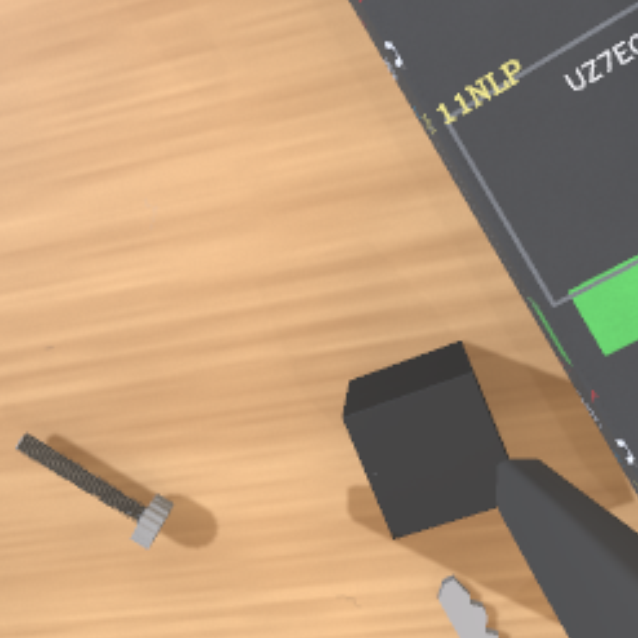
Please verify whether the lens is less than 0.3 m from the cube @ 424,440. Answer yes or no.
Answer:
yes
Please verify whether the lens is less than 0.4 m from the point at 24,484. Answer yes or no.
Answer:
yes
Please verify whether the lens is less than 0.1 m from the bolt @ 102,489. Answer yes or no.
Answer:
no
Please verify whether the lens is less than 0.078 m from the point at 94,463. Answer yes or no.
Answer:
no
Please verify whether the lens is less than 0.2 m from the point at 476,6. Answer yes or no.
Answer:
yes
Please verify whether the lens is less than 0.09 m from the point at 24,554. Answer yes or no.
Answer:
no
